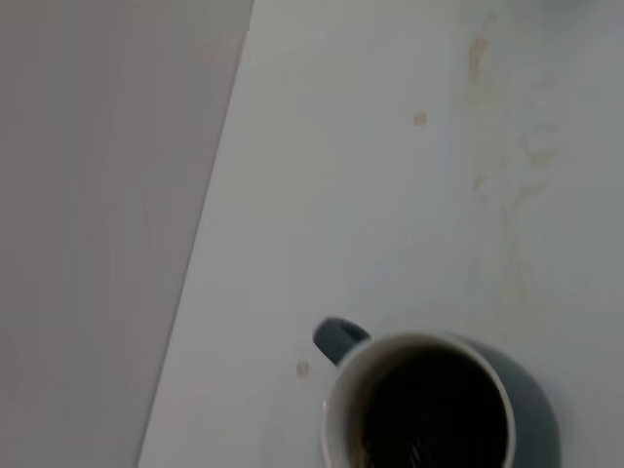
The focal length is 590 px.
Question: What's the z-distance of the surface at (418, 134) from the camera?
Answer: Maybe 390 mm.

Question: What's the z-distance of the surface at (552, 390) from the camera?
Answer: Maybe 297 mm.

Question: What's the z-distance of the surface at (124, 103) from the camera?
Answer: Maybe 398 mm.

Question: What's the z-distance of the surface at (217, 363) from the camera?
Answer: Maybe 403 mm.

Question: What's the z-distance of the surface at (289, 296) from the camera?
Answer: Maybe 394 mm.

